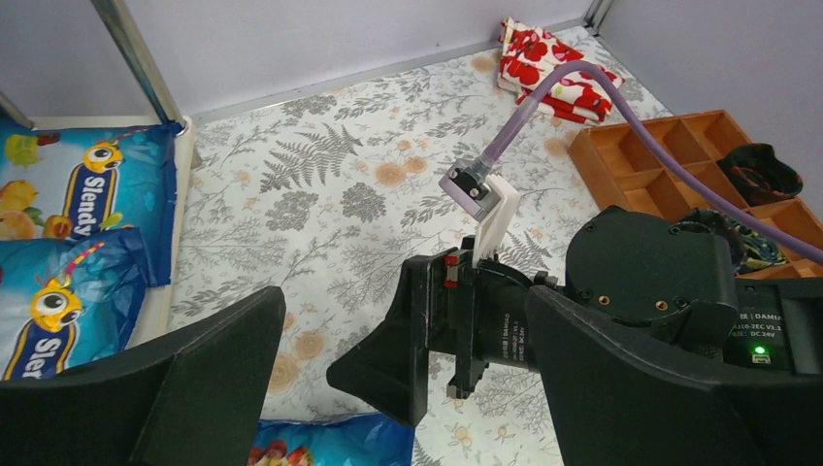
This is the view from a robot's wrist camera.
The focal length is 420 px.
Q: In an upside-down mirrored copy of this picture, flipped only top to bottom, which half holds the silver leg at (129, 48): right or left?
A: left
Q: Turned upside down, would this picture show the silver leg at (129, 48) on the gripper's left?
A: no
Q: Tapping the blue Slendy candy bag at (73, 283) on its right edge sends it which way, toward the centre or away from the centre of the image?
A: away from the centre
